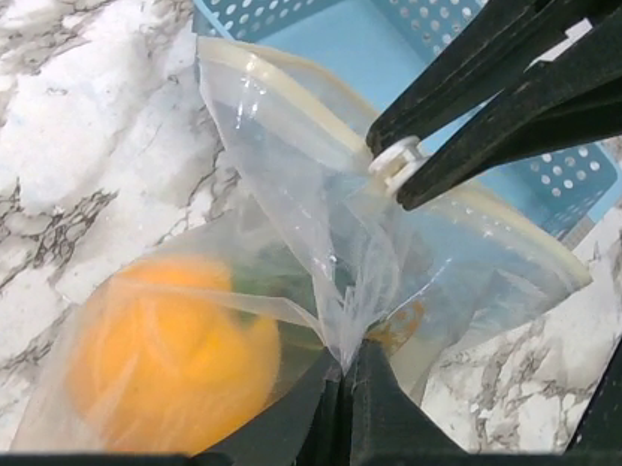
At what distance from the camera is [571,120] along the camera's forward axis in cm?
14.9

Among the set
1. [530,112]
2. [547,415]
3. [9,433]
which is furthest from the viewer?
[547,415]

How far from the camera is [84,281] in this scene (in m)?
0.383

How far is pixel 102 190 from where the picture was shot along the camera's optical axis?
40.9 centimetres

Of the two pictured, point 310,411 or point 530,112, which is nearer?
point 310,411

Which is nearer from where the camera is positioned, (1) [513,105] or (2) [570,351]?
(1) [513,105]

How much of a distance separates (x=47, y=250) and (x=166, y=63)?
16.7 cm

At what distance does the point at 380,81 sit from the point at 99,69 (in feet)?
0.727

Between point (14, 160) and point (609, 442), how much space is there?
486mm

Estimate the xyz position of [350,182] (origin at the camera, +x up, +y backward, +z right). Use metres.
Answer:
(0.013, -0.161, 0.011)

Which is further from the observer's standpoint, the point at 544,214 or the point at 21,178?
the point at 544,214

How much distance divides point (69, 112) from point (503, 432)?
38.6cm

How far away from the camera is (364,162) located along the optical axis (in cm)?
15.7

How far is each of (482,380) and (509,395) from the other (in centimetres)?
2.6

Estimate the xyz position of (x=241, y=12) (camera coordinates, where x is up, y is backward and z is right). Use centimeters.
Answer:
(15.8, -44.3, -4.9)

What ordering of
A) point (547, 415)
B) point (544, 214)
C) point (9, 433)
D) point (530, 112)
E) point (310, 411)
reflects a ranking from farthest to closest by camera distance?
point (544, 214)
point (547, 415)
point (9, 433)
point (530, 112)
point (310, 411)

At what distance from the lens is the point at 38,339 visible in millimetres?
362

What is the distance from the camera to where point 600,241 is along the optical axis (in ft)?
1.723

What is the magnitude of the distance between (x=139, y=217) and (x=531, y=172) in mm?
326

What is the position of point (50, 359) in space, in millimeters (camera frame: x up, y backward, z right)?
(-75, -358, -153)

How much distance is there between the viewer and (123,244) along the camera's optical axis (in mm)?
399

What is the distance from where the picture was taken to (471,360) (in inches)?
17.25

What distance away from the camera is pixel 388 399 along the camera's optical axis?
0.321ft
